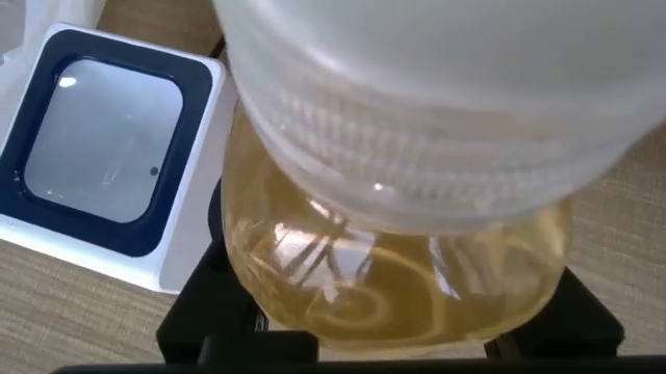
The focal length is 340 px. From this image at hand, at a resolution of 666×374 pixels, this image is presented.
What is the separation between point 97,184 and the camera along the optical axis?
14.4 centimetres

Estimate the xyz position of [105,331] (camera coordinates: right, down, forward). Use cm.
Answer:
(-12.5, 8.0, 18.5)

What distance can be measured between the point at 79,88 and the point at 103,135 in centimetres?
2.6

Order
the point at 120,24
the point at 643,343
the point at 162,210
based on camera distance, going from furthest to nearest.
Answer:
the point at 120,24, the point at 643,343, the point at 162,210

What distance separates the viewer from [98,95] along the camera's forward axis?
151 mm

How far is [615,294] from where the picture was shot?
0.179m

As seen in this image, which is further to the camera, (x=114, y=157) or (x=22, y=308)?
(x=22, y=308)

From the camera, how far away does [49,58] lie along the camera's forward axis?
152 mm

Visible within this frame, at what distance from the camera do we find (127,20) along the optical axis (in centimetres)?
22.0

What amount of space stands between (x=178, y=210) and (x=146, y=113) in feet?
0.156

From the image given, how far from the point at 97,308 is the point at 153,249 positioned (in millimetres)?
92

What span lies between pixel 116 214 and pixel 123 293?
7.5 cm

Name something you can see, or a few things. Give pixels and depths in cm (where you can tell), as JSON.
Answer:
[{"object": "bottle", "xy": [395, 249]}, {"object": "scanner", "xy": [99, 145], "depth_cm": 14.7}]

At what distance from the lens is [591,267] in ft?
0.602

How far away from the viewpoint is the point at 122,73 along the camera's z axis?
151 mm

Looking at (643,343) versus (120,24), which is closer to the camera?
(643,343)

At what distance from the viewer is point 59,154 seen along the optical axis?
0.483 ft

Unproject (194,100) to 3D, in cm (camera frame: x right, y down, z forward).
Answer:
(-5.9, -3.7, 14.3)
